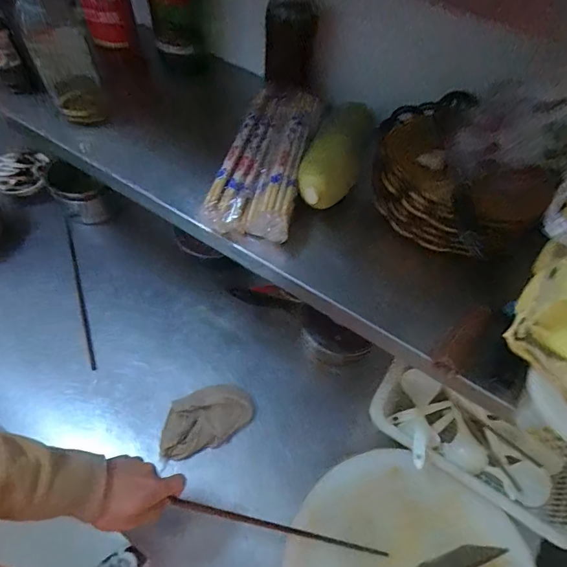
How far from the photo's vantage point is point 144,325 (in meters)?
0.829

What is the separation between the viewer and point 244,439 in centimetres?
72.5

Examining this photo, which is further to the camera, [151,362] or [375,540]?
[151,362]

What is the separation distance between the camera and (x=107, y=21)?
0.581 metres

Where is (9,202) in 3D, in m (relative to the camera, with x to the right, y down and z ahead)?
(-0.604, -0.177, 0.893)

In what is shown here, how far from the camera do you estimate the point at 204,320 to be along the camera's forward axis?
2.750 feet

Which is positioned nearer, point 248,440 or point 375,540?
point 375,540

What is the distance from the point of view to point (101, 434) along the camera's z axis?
71.7 cm

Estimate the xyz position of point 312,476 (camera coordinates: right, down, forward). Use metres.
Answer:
(0.047, 0.313, 0.658)

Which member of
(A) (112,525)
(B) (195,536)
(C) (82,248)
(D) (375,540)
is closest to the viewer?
(A) (112,525)

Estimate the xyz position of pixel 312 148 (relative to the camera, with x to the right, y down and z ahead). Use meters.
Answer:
(0.035, -0.159, 0.479)

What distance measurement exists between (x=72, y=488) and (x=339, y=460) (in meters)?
0.407

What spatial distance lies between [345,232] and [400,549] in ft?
1.626

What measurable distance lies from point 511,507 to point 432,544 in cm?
15.4

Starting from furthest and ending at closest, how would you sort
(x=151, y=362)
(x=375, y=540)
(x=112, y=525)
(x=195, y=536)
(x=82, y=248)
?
(x=82, y=248)
(x=151, y=362)
(x=195, y=536)
(x=375, y=540)
(x=112, y=525)

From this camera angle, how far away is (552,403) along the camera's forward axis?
29.7cm

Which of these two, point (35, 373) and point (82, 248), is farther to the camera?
point (82, 248)

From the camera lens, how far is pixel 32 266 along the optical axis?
88.7 centimetres

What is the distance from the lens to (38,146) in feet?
2.990

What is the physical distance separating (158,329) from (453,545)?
63.1 centimetres

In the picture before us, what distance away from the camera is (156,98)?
756mm

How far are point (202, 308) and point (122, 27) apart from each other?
503 mm

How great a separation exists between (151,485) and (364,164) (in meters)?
0.466
